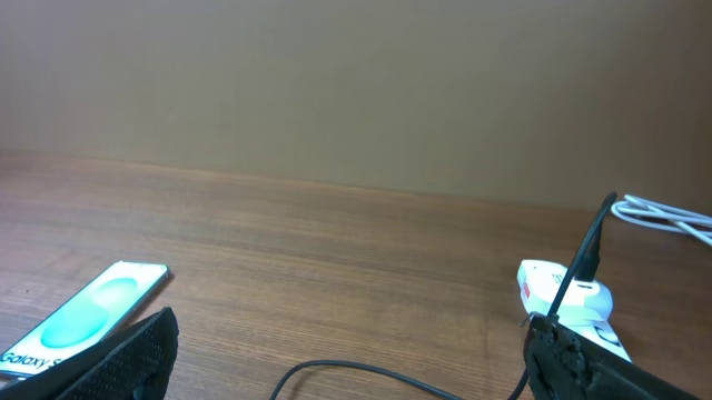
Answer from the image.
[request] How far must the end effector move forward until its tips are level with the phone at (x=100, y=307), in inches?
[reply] About 7.7 in, forward only.
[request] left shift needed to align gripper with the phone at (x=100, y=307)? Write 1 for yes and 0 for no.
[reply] 1
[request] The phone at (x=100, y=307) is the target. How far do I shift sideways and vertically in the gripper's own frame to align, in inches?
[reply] Shift 9.6 in left and 6.5 in down.
